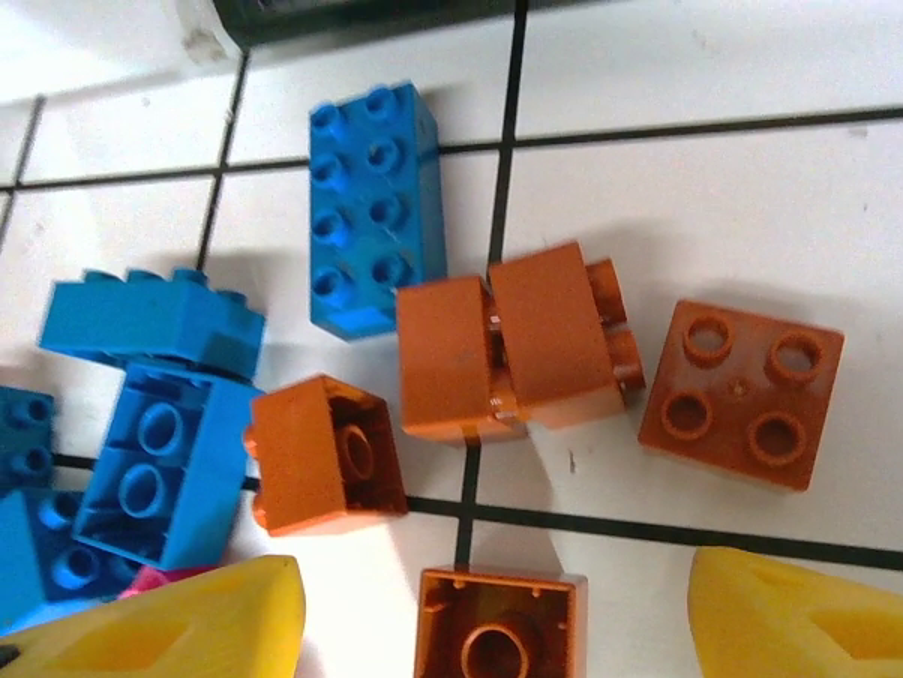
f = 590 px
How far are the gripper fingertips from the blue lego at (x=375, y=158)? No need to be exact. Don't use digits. one hundred nine millimetres
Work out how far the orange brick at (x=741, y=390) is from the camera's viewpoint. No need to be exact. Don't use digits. one hundred fourteen millimetres
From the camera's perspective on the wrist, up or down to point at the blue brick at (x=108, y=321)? up
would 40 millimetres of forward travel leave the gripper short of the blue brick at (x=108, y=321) yes
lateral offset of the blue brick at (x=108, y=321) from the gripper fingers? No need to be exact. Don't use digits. left ninety-nine millimetres
